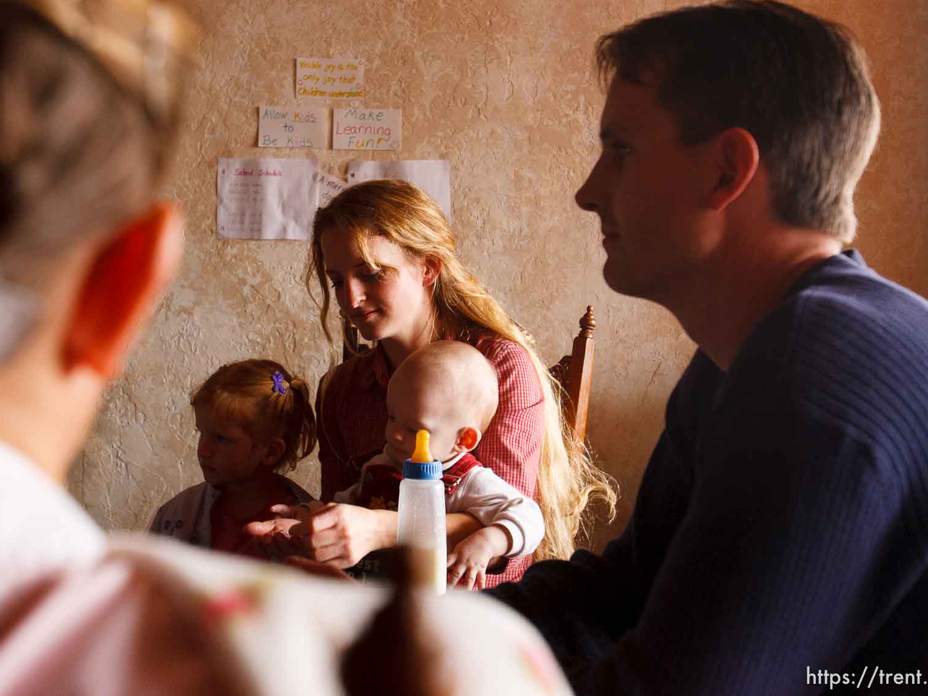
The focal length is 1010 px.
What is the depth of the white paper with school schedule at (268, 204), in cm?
305.9
